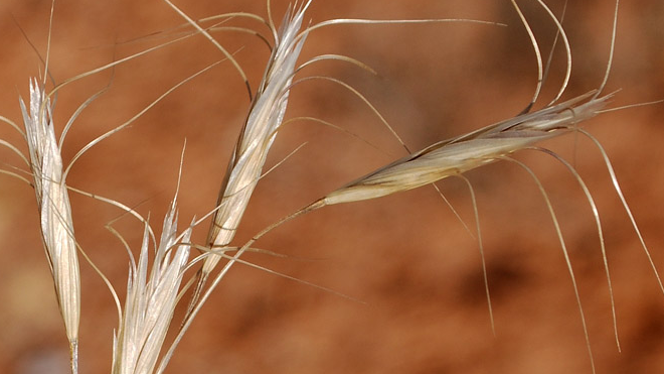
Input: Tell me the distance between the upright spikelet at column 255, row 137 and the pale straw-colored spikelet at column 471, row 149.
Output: 1.4 centimetres
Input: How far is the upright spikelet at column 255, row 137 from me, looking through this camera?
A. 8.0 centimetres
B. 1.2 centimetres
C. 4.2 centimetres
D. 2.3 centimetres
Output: A
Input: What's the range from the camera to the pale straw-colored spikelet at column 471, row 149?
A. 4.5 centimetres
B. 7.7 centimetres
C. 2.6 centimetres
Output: B
